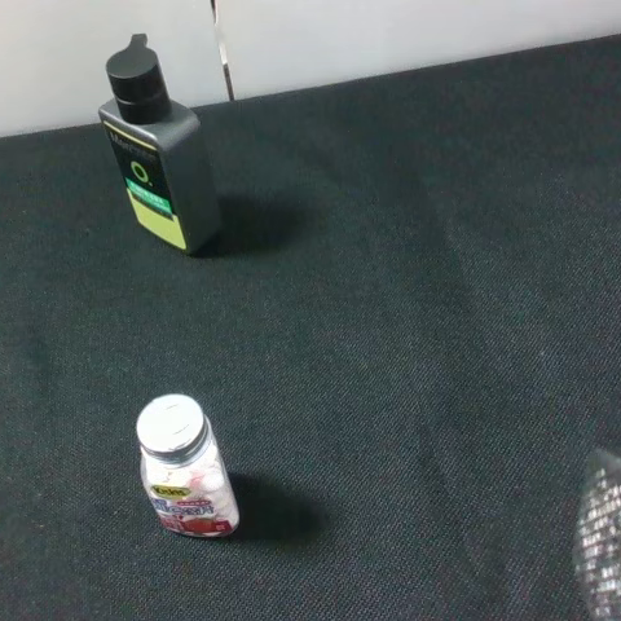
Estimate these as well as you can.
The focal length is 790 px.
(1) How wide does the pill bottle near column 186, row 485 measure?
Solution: 4 cm.
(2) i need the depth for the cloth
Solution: 49 cm.
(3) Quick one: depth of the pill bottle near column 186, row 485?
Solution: 37 cm.
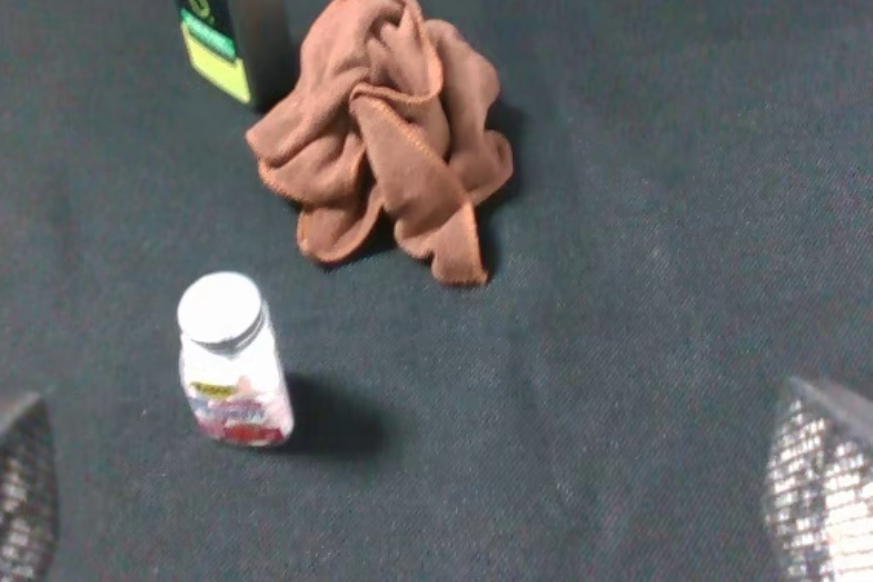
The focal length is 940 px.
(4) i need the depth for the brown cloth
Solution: 44 cm.
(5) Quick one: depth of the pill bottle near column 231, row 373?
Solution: 36 cm.
